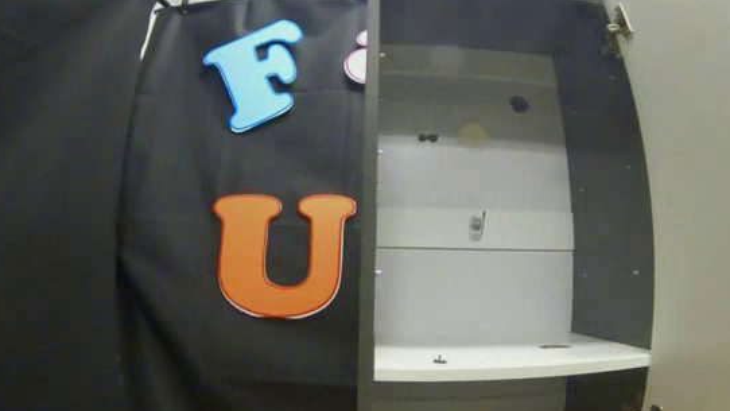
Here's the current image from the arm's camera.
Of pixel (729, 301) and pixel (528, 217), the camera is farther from pixel (528, 217).
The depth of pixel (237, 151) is 96.0 cm.
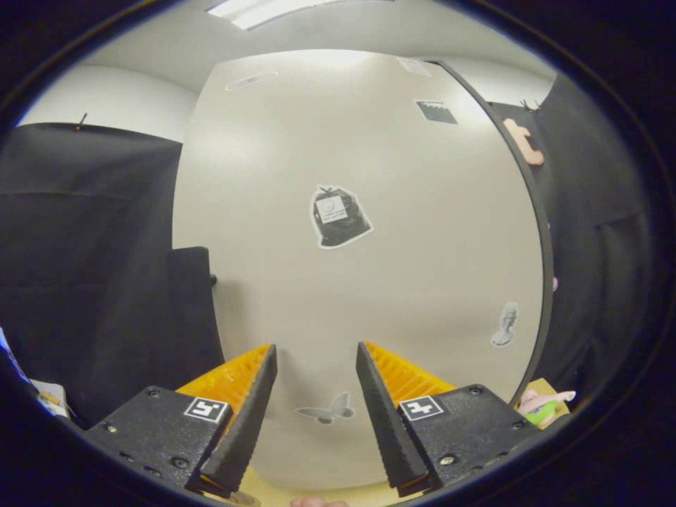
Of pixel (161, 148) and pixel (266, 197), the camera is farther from pixel (161, 148).
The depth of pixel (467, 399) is 6.1 cm.
